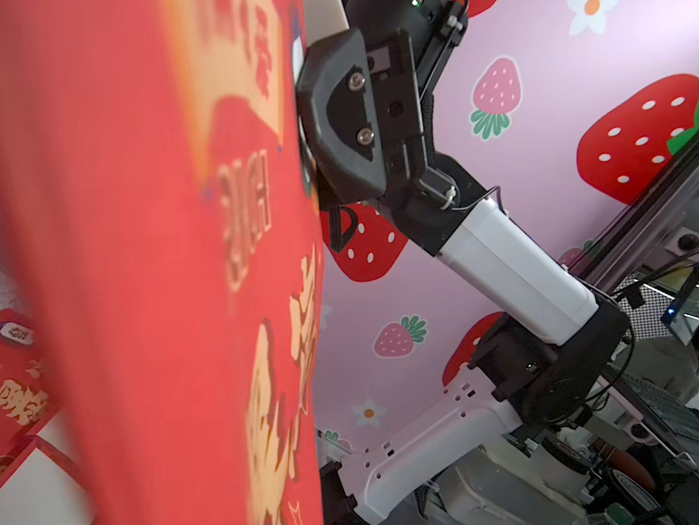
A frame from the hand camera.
- Give me the depth of the surface at 328,386. Use centimeters. Return JSON.
- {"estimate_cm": 76.1}
- Give me the depth of the surface at 450,213. Use centimeters. Return JSON.
- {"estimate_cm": 32.9}
- Give me the depth of the surface at 51,472. Use centimeters. Return JSON.
- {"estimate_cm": 39.2}
